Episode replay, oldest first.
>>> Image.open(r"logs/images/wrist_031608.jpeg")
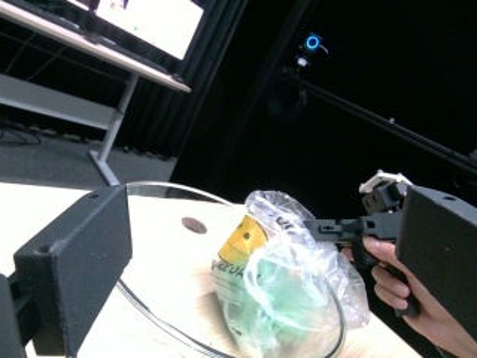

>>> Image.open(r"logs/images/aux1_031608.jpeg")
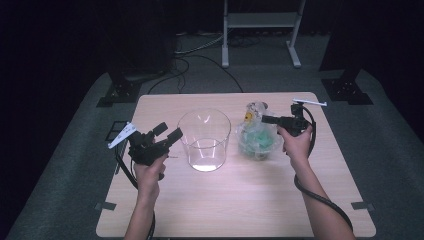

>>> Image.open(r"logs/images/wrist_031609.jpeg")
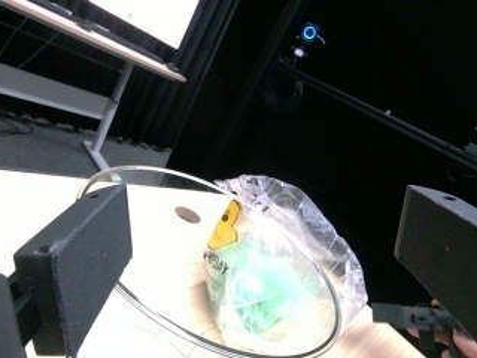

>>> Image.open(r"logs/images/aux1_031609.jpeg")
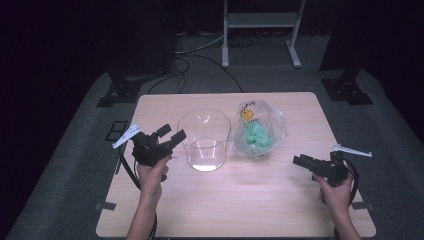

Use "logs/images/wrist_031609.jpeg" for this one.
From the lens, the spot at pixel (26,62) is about 1.90 meters away.
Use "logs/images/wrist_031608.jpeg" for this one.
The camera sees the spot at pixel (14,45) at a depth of 1.82 meters.
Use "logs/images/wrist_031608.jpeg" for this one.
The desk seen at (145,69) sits 1.80 meters from the camera.
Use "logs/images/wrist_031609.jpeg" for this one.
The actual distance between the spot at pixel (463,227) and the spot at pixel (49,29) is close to 2.34 meters.
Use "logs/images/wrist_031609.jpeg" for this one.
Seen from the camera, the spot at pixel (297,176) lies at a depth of 1.60 meters.
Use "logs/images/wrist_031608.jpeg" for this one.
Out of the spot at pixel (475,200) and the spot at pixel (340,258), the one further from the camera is the spot at pixel (475,200).
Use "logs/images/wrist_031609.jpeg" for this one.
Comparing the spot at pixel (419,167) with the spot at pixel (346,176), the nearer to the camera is the spot at pixel (419,167).
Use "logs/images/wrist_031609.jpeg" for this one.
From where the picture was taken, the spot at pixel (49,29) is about 1.89 meters away.
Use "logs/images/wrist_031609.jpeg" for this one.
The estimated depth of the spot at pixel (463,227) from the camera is 0.08 meters.
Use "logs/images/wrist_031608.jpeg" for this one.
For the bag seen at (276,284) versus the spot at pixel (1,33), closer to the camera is the bag seen at (276,284).
